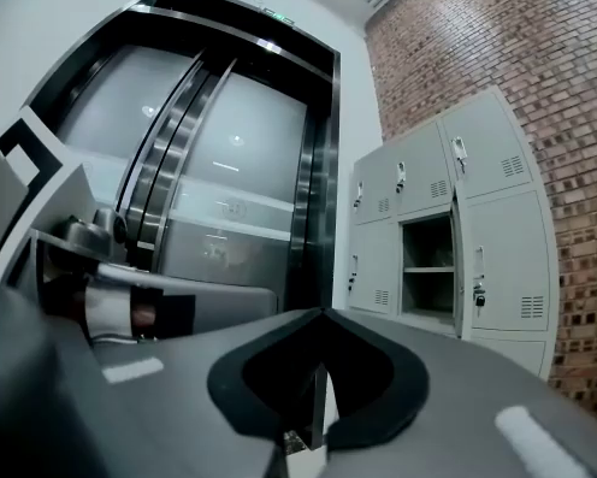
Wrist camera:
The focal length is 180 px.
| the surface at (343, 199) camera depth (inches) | 42 |
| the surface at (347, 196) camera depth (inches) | 42 |
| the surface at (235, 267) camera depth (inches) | 38 |
